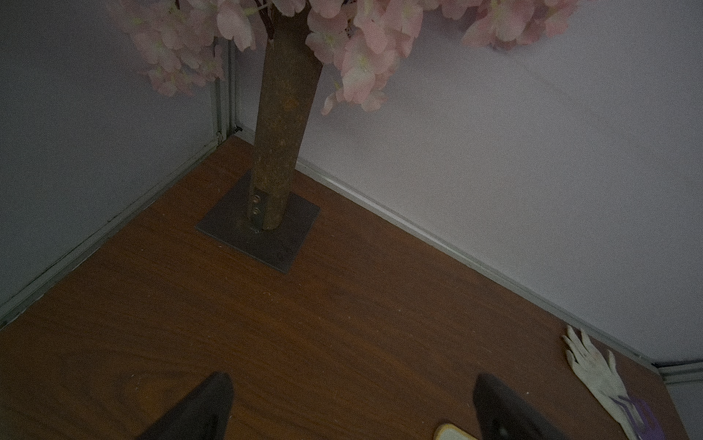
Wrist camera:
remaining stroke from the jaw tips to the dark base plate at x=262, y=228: 285 mm
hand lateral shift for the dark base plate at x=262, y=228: left 140 mm
